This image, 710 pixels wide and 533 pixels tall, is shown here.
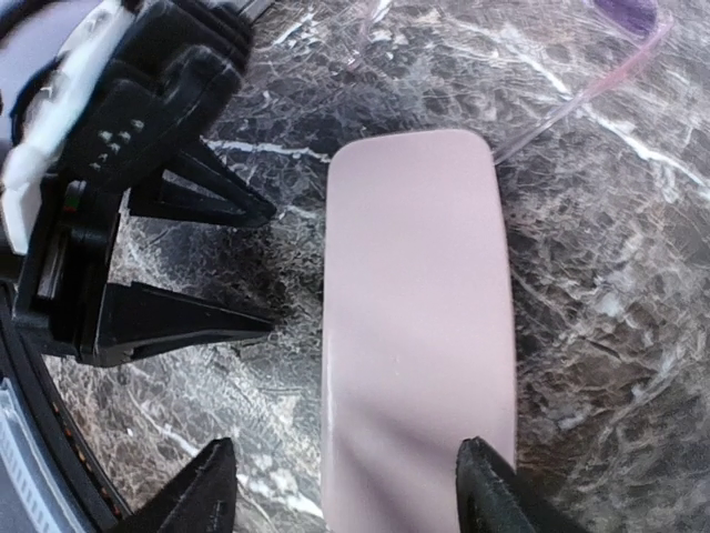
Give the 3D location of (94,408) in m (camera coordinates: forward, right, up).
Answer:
(0.200, -0.163, -0.092)

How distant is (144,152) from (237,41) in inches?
1.22

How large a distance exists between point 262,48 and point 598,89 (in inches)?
8.81

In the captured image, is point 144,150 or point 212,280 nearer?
point 144,150

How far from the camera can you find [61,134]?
61 mm

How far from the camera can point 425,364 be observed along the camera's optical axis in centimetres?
12.4

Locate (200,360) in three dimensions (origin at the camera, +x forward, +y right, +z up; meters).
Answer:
(0.185, -0.075, -0.048)

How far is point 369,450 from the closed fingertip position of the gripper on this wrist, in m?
0.029

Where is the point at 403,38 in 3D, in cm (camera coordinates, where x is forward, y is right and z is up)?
(20.7, 3.6, 14.3)

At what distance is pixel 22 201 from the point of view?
0.245 ft

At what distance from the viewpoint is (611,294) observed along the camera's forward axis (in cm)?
13.6

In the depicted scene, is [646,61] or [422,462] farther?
[646,61]

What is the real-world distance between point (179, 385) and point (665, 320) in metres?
0.241

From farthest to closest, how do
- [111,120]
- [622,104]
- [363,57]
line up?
[363,57]
[622,104]
[111,120]

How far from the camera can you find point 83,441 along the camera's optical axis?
196 mm

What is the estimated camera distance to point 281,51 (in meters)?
0.234

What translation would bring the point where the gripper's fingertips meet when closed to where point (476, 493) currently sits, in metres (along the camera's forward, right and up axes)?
(-0.015, 0.032, -0.004)

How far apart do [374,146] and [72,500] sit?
0.300 m

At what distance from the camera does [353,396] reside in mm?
127

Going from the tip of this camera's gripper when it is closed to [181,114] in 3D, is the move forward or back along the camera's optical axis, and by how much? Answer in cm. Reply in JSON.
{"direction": "back", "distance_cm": 3.0}

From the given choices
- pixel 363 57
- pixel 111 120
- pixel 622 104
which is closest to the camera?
pixel 111 120

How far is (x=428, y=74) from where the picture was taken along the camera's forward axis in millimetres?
193

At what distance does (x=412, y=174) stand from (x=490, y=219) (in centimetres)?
3.5

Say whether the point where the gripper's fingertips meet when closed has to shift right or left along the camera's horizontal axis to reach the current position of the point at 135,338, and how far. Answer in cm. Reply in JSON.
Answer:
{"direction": "left", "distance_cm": 7.2}

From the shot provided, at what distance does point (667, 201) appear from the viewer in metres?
0.136

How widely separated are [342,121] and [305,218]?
60 millimetres

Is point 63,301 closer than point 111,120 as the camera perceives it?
No
